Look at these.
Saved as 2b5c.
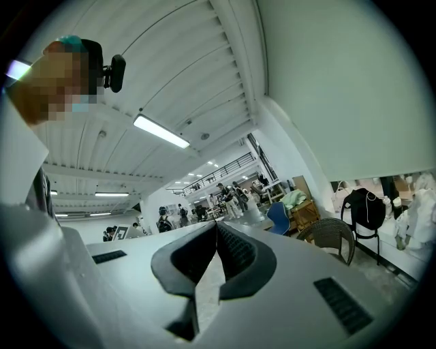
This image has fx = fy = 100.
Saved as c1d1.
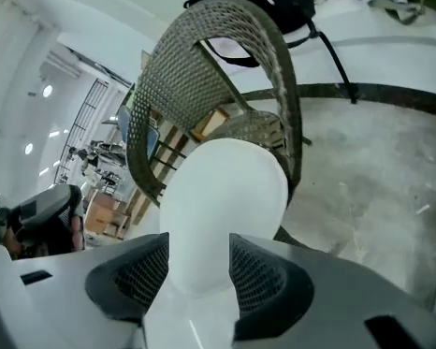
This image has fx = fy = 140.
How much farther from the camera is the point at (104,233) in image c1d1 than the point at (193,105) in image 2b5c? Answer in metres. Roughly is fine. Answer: 0.3
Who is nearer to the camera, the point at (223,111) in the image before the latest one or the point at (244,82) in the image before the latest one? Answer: point at (244,82) in the image before the latest one
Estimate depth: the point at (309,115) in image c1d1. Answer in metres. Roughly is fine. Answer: 0.6
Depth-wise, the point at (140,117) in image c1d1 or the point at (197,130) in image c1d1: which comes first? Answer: point at (140,117) in image c1d1
